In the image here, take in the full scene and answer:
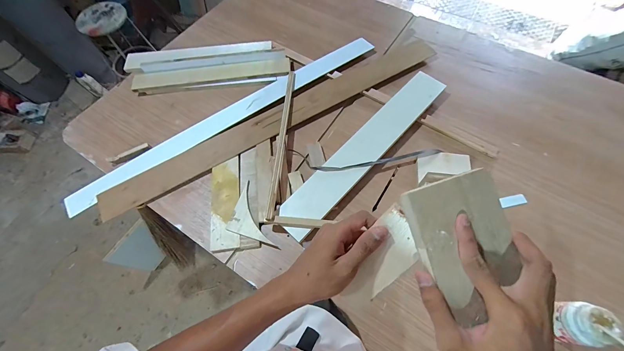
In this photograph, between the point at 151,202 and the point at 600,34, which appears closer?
the point at 151,202

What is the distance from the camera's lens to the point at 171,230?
1.289 meters

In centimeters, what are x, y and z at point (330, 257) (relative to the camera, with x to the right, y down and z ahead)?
(2.0, 8.9, 28.6)

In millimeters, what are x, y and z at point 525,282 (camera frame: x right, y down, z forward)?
(187, 93, 232)

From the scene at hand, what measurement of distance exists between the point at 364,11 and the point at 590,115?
871 millimetres

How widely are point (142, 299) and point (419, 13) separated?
8.733 ft

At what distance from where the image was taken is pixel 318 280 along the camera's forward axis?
0.935 feet

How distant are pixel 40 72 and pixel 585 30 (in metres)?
3.581

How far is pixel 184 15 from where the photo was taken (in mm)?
2159

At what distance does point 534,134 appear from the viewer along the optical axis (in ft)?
2.769

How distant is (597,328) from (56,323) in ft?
6.472

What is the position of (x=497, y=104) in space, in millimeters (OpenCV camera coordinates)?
(633, -243, 905)

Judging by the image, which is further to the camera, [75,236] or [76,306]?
[75,236]

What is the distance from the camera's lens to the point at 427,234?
253mm

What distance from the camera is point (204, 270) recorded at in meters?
1.406

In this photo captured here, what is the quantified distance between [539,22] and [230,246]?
271.2 centimetres

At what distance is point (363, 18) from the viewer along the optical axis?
109.0 cm

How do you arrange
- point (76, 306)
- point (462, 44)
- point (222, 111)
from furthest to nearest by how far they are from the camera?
point (76, 306)
point (462, 44)
point (222, 111)

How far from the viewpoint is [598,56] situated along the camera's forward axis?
5.408 ft

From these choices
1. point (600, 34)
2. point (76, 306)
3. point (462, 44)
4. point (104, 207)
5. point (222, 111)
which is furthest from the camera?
point (600, 34)

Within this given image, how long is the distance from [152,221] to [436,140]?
3.940 ft

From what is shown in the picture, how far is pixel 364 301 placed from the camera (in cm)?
66.1
